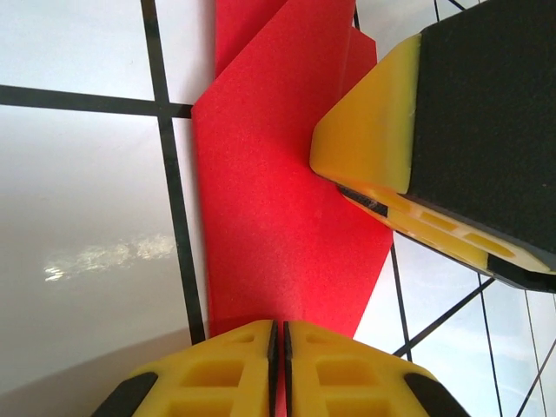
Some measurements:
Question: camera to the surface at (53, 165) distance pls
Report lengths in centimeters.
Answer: Approx. 7.1cm

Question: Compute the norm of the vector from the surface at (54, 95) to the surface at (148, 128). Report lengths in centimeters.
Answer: Approx. 2.1cm

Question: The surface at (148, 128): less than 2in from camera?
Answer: No

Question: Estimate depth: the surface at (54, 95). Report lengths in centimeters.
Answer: Approx. 7.3cm

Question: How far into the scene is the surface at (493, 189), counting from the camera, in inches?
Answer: Approx. 2.5in

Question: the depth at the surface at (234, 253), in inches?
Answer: Approx. 3.7in

